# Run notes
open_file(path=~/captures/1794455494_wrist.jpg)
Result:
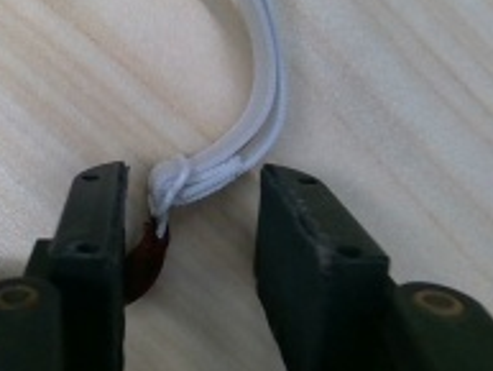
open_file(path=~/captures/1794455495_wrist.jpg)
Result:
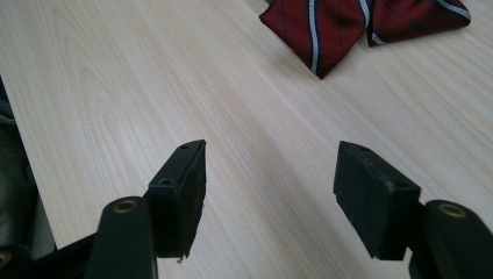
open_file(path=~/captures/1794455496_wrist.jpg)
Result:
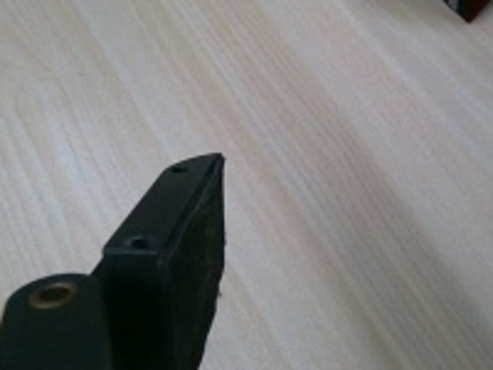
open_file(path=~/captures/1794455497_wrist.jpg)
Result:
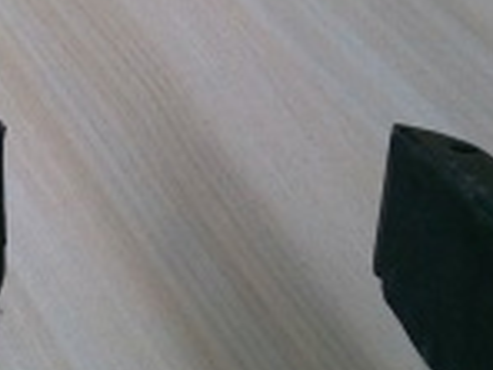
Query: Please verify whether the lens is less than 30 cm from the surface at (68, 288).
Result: Yes.
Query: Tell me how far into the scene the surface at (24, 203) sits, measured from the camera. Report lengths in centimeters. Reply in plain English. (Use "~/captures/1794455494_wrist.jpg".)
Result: From where the picture was taken, the surface at (24, 203) is about 10.8 cm away.
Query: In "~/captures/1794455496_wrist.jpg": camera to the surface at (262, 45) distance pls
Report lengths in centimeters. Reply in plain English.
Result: From the look of it, the surface at (262, 45) is 19.3 cm from the camera.
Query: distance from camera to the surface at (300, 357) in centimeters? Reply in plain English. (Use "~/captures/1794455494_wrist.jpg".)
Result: The camera is separated from the surface at (300, 357) by 8.1 cm.
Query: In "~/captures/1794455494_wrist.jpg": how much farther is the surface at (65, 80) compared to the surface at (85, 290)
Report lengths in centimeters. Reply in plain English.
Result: From the camera, the surface at (65, 80) is more distant than the surface at (85, 290) by 3.9 cm.
